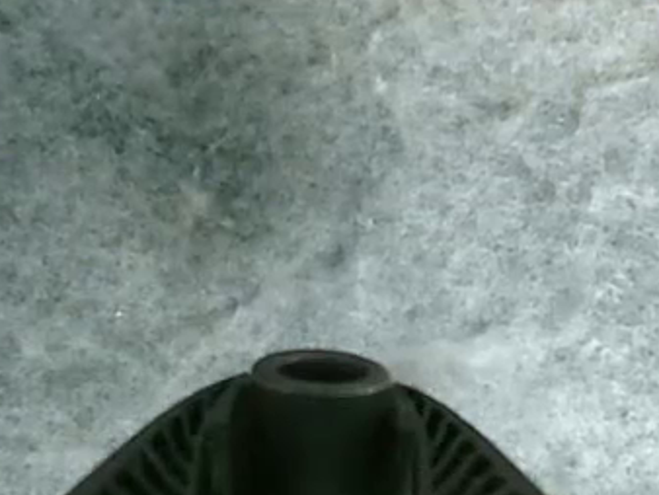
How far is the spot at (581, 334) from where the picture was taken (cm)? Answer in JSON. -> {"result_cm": 19.0}
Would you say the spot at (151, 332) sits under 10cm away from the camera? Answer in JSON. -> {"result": false}
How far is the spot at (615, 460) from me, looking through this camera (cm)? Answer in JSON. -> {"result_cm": 18.9}
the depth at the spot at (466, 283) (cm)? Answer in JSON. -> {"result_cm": 19.0}
